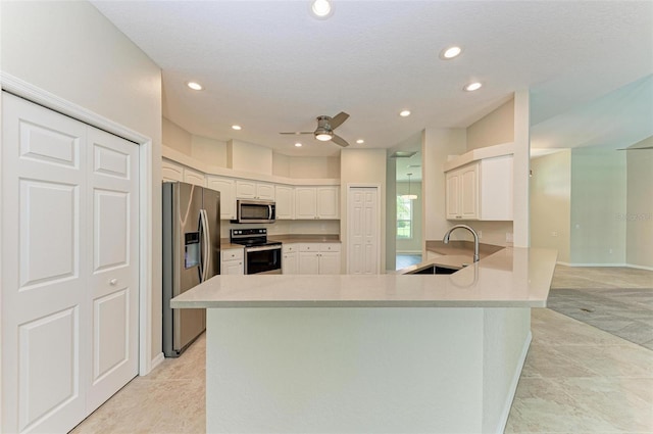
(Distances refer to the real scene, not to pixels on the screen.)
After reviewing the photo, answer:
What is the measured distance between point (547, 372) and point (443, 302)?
2079mm

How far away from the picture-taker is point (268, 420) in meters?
1.28

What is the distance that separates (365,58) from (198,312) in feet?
10.1

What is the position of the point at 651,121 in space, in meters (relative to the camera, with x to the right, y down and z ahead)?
(5.77, -1.70, 4.59)

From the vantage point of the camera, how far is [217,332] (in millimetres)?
1273

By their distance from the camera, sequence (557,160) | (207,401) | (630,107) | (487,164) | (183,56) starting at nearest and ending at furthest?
(207,401), (183,56), (487,164), (630,107), (557,160)

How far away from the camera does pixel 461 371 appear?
1.28 meters

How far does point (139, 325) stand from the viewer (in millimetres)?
2197

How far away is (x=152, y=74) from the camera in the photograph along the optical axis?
2328 mm

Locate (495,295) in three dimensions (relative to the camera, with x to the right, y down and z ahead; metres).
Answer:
(0.71, 0.33, 1.09)

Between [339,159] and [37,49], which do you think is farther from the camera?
[339,159]

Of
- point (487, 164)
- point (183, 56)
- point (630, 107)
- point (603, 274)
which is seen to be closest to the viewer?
point (183, 56)

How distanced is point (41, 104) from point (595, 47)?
157 inches

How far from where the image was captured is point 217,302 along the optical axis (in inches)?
41.0

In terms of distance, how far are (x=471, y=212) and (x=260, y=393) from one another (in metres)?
3.23

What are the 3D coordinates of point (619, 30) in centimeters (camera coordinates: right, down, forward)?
(221, -141, 195)

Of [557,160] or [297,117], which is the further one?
[557,160]

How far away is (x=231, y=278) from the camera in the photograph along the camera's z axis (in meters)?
1.44

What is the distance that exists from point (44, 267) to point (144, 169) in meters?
1.02

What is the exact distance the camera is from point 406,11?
69.6 inches

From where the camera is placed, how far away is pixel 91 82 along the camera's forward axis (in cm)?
174

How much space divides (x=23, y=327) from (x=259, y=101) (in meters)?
2.78
